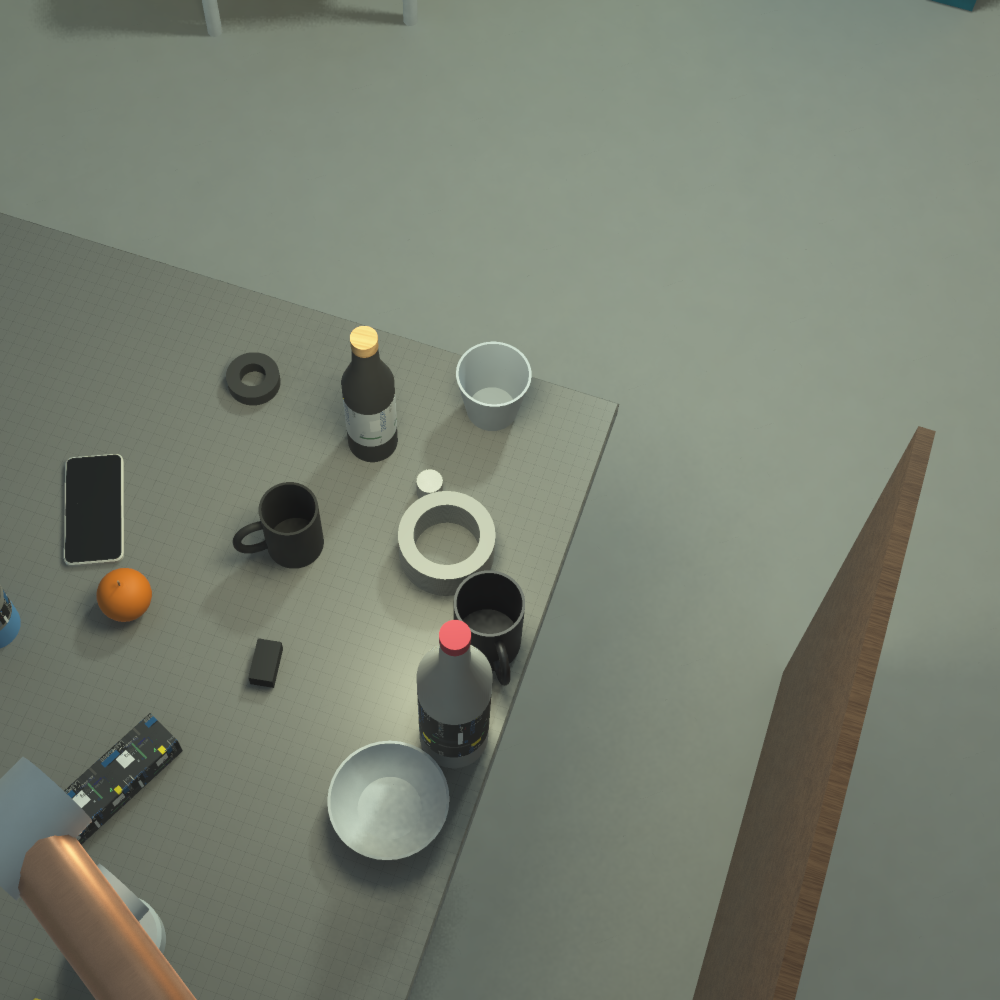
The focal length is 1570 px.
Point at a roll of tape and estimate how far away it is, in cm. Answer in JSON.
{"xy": [257, 391], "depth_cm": 190.3}
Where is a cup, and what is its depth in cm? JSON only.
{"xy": [493, 384], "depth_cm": 192.8}
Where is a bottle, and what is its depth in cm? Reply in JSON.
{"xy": [369, 399], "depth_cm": 175.7}
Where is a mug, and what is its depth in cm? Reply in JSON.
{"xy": [492, 614], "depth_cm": 179.9}
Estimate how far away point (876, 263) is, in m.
2.856
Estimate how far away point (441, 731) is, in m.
1.612
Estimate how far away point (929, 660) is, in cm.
251.5
